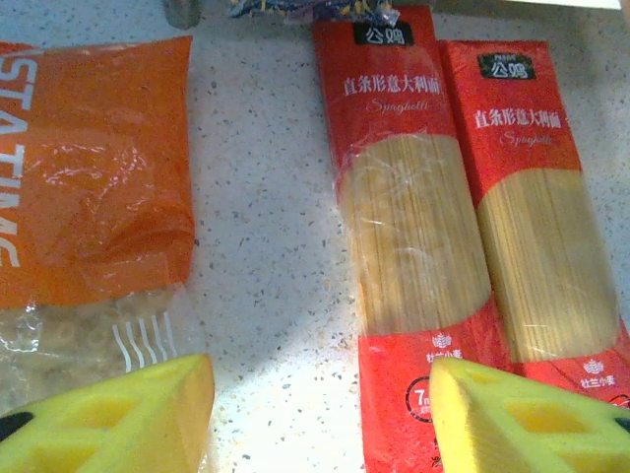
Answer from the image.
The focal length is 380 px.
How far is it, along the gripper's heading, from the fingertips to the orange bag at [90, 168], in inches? approx. 4.0 inches
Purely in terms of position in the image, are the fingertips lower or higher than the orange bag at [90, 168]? lower
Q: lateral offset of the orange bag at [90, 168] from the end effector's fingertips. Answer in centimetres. 10.7 centimetres left
